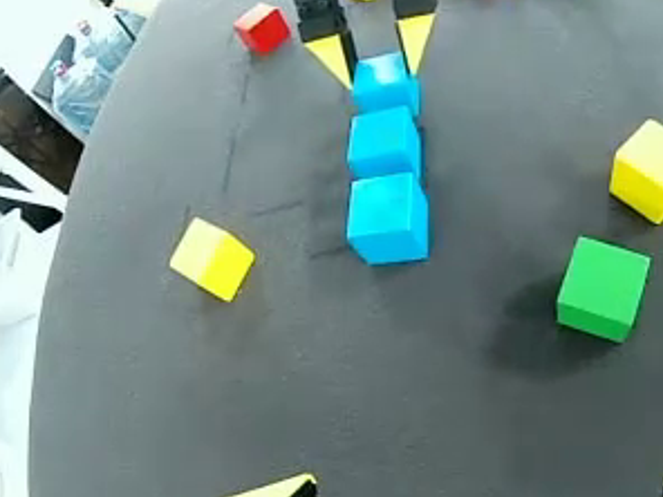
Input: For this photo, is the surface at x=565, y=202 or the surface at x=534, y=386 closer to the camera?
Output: The surface at x=534, y=386, I think.
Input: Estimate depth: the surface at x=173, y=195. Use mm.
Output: It's about 331 mm away.
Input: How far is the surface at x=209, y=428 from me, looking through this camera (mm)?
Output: It's about 234 mm away.
